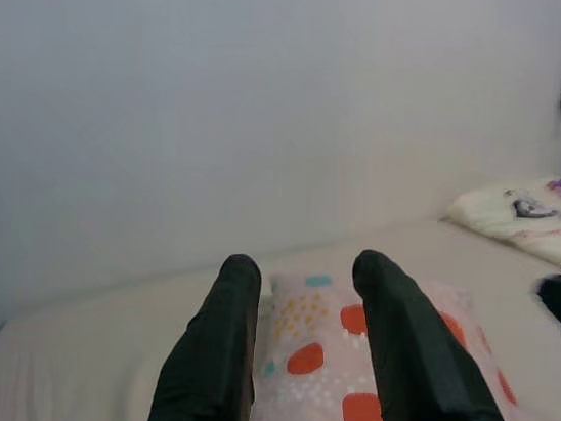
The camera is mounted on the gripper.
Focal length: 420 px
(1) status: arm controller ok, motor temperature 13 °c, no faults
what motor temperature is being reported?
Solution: the motor temperature is reported as 13 °c.
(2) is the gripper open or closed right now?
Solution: the gripper is open, with a gap between its two black fingers.
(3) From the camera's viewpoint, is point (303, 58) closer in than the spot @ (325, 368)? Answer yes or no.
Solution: No.
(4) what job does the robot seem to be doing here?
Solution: handling or folding fabric items
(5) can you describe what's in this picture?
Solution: two black gripper fingers are in front of a pale pink fabric item with red and yellow spots on a light surface, with another whitish printed cloth off to the right and a plain pale wall behind.
